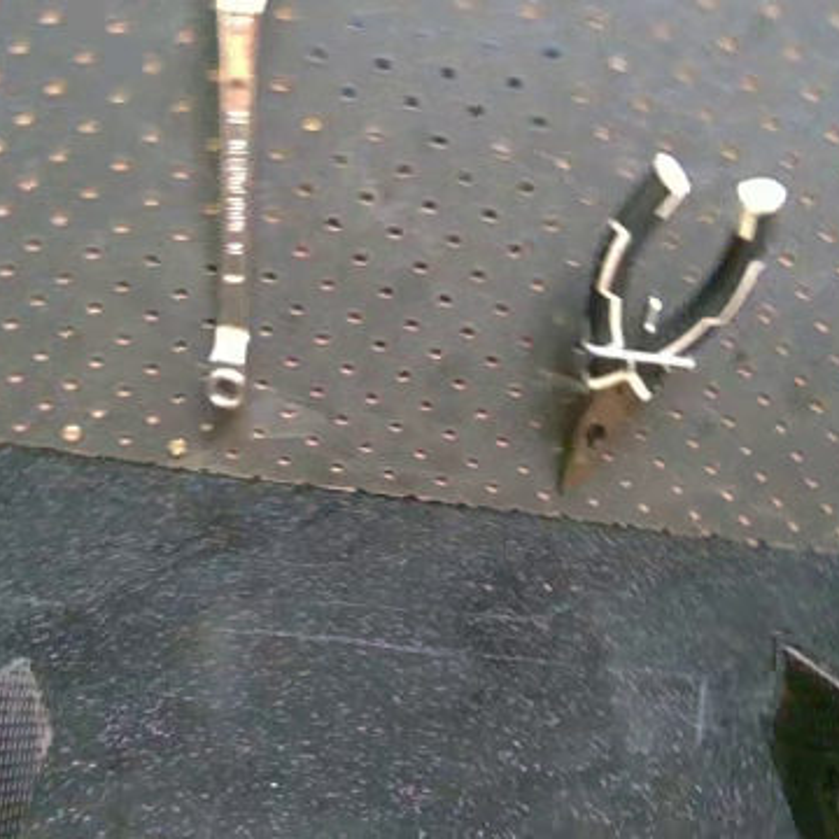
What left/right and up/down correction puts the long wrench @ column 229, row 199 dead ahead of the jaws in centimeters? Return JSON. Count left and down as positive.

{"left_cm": 8, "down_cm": -2}

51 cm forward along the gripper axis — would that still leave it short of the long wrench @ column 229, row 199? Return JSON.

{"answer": false}

